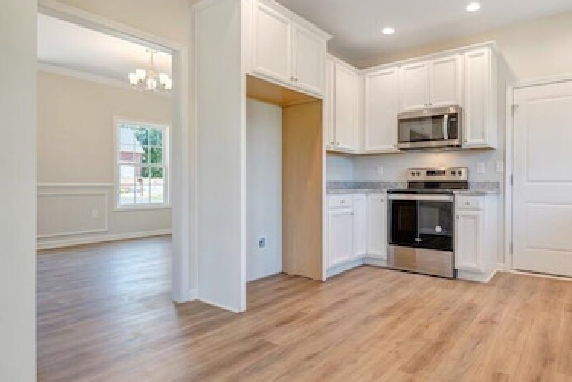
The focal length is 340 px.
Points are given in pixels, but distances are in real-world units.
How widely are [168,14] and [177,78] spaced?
0.50m

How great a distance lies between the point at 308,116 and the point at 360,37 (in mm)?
1357

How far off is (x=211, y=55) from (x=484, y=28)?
9.54 feet

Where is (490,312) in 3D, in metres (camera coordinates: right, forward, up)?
(1.60, 2.37, -0.94)

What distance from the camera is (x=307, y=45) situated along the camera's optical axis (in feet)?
10.8

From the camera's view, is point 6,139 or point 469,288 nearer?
point 6,139

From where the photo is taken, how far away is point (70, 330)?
2.73 metres

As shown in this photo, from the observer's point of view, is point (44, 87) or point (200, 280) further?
point (44, 87)

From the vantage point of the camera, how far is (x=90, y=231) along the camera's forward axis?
6.52 metres

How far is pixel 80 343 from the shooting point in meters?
2.51

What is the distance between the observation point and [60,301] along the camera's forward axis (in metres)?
3.41

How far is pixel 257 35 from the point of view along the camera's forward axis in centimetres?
286

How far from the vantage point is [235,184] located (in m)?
2.83

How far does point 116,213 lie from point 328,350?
5.69 meters

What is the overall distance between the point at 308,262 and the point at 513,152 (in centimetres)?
251

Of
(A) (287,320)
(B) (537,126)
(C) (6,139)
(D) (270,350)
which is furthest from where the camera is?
(B) (537,126)

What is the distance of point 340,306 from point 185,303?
1307 mm

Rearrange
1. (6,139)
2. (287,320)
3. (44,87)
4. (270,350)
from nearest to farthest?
(6,139) < (270,350) < (287,320) < (44,87)

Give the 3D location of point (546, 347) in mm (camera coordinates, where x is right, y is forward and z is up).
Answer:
(1606, 1798, -963)

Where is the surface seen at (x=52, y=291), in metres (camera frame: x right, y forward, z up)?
(-2.02, 3.75, -0.91)

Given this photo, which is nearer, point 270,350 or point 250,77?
point 270,350

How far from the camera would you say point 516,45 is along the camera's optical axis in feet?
10.6

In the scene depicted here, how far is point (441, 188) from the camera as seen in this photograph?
12.2ft
